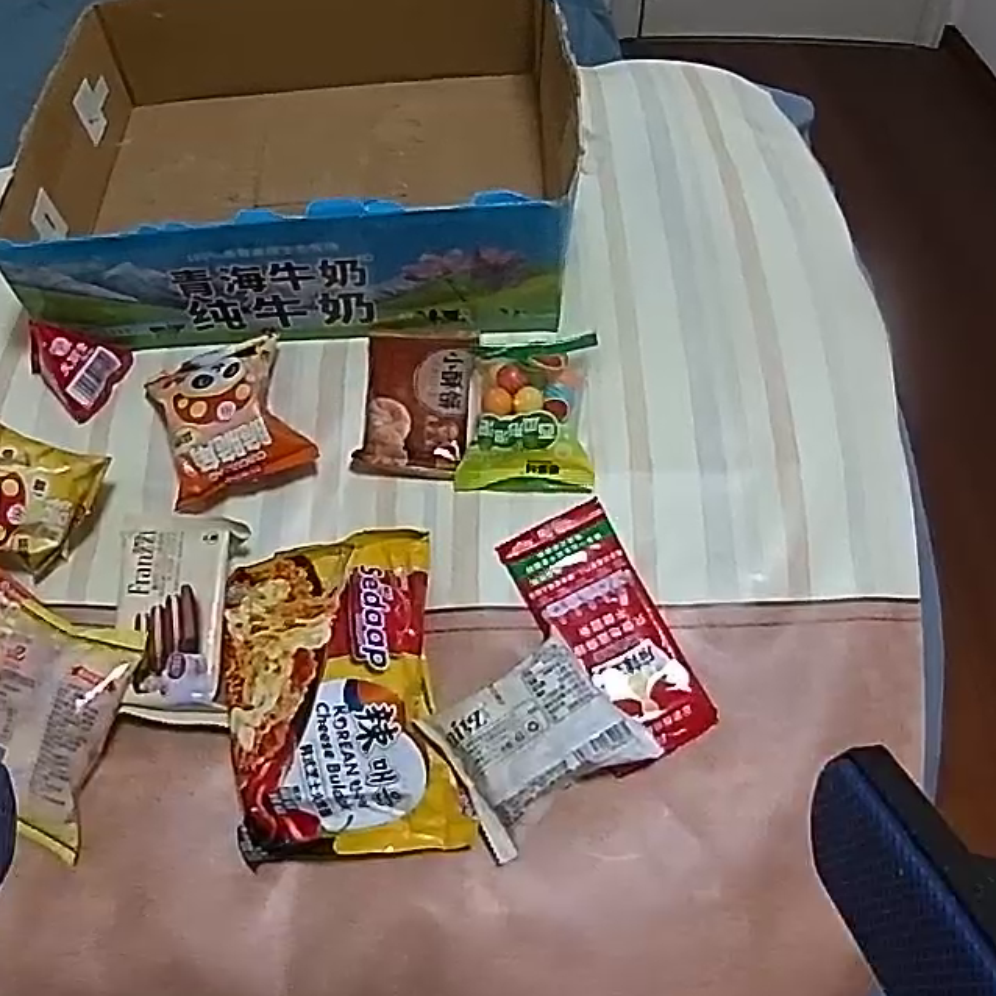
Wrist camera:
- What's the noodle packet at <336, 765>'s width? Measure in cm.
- ~10.7cm.
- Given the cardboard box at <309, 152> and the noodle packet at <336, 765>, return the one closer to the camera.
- The noodle packet.
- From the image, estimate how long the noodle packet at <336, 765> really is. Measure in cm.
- ~17.1cm.
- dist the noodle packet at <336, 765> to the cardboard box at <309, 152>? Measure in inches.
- ~17.8in.
